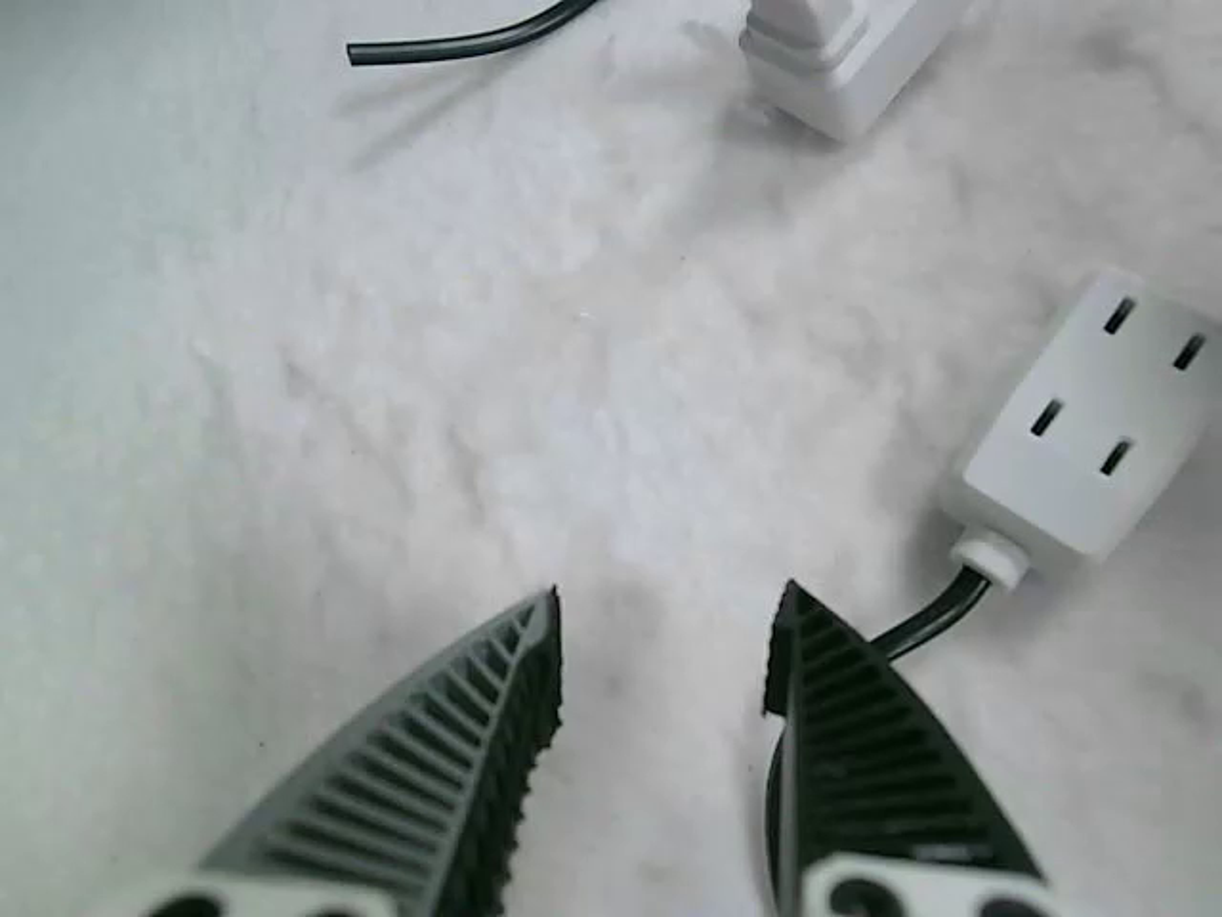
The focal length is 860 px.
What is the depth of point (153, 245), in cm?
22.7
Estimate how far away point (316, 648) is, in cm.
18.3
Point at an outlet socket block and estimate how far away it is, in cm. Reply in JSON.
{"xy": [1085, 425], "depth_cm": 13.8}
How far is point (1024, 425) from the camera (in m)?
0.141
